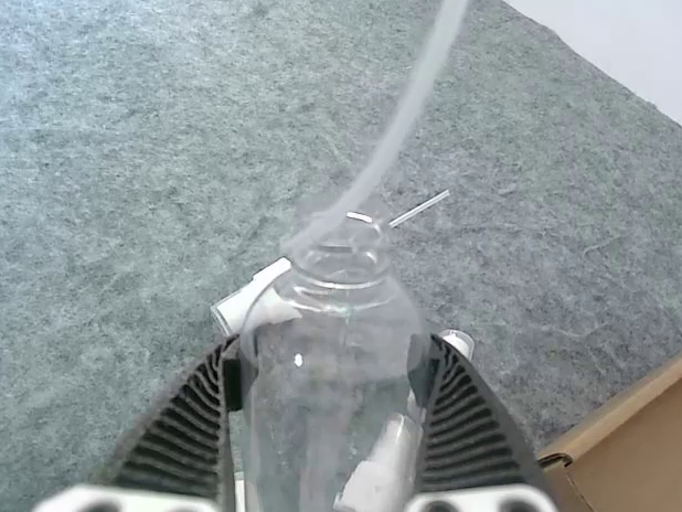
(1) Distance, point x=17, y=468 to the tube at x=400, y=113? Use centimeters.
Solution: ~33.2cm
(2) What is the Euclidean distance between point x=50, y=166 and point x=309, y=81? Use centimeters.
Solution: ~19.3cm
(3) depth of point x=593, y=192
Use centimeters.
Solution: ~39.6cm
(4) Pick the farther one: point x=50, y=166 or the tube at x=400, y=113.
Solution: the tube at x=400, y=113
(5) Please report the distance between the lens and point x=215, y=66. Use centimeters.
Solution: ~38.4cm
